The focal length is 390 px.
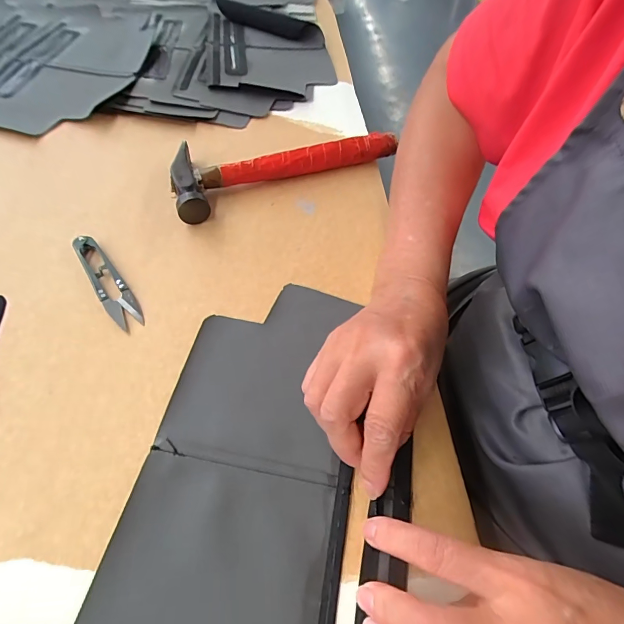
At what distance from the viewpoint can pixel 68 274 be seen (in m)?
0.320

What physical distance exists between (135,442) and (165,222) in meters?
0.205

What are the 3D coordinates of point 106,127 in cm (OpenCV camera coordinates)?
(-23.0, -20.6, 43.3)

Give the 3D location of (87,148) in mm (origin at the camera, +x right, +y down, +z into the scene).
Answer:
(-240, -175, 413)

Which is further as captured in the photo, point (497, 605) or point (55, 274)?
point (55, 274)

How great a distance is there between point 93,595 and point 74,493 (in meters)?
0.055

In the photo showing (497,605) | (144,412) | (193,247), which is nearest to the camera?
(497,605)

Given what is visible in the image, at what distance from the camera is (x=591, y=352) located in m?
0.179

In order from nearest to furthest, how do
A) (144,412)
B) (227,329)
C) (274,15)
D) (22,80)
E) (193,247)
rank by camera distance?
(144,412), (227,329), (193,247), (22,80), (274,15)

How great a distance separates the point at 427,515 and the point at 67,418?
23.9cm

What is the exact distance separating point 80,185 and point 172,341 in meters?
0.209

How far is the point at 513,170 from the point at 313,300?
172mm

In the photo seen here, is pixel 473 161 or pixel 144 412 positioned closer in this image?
pixel 144 412

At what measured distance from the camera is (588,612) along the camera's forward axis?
166mm

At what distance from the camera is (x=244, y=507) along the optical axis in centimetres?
23.6

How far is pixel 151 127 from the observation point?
17.36 inches

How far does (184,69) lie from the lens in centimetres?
50.0

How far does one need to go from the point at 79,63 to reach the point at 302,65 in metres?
0.295

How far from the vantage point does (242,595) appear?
0.212 meters

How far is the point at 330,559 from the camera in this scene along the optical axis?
0.730 ft

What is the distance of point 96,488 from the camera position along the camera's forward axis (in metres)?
0.233

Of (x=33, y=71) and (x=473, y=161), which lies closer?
(x=473, y=161)

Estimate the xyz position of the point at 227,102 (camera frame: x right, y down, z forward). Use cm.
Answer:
(-10.3, -25.5, 47.1)
